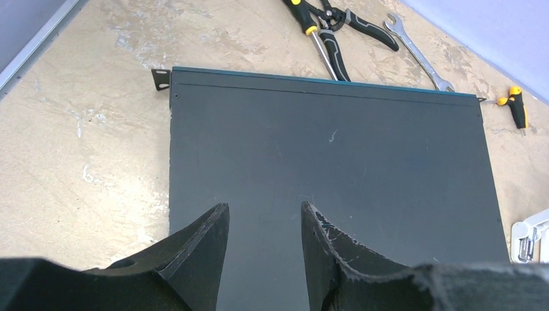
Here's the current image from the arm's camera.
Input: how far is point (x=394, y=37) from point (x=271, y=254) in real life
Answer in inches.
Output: 15.6
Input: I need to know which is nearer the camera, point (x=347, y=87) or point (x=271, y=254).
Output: point (x=271, y=254)
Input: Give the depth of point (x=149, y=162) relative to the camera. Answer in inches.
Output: 12.7
